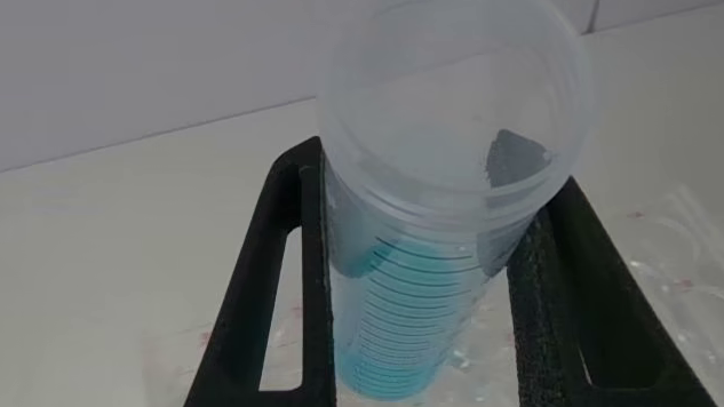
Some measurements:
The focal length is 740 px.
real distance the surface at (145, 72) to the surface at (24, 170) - 10 cm.
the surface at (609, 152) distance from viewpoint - 44 cm.
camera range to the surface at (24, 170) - 43 cm.
